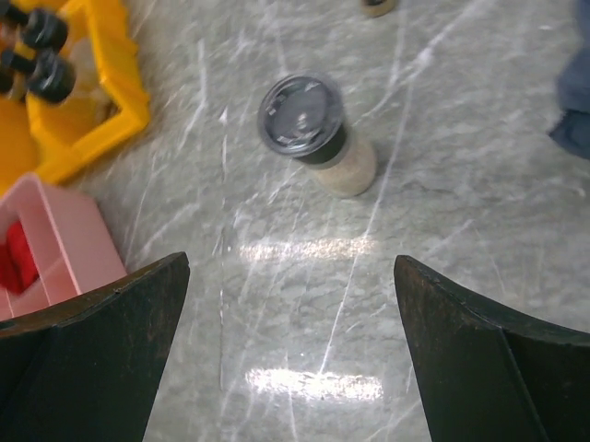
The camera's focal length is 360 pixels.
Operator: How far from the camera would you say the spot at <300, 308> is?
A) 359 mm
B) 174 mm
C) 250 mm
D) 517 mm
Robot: A)
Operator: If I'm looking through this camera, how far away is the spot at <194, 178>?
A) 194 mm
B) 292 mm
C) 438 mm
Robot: C)
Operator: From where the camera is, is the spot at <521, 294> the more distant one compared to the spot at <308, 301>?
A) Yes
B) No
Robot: B)
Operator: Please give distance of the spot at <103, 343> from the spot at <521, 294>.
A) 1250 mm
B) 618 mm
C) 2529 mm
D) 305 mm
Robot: D)
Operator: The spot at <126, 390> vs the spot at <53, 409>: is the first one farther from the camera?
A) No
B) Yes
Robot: B)
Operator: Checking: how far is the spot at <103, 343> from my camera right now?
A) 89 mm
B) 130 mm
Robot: A)
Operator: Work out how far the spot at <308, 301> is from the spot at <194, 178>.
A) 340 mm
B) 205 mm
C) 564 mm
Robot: B)
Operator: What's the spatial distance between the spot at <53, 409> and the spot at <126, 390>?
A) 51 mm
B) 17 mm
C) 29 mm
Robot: C)
